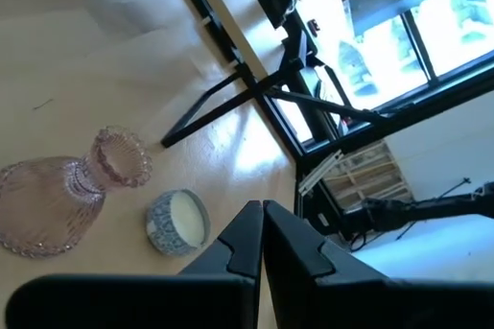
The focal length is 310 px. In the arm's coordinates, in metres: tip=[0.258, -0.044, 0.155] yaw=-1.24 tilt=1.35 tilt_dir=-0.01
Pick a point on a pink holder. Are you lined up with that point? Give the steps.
Pink holder: at (46, 199)
Where the gripper would land if lowered straight down: (4, 315)
Offset right in the image ≈ -0.022 m, after correcting for the viewing angle (in raw pixels, the point is right of the landing spot)
Offset up in the image ≈ 0.054 m
Image right, in the arm's axes = (cos(yaw), sin(yaw)) = (cos(-1.24), sin(-1.24)) = (0.325, -0.946)
Image up, in the arm's axes = (-sin(yaw), cos(yaw)) = (0.946, 0.325)
Move = offset right × image right + offset up × image up = -0.022 × (0.325, -0.946) + 0.054 × (0.946, 0.325) = (0.044, 0.038) m
Target = tip + move = (0.258, -0.044) + (0.044, 0.038) = (0.302, -0.006) m
Distance to move = √(0.044² + 0.038²) = 0.058 m
Lined up (within 0.02 m)? 0.058 ≥ 0.02, so no
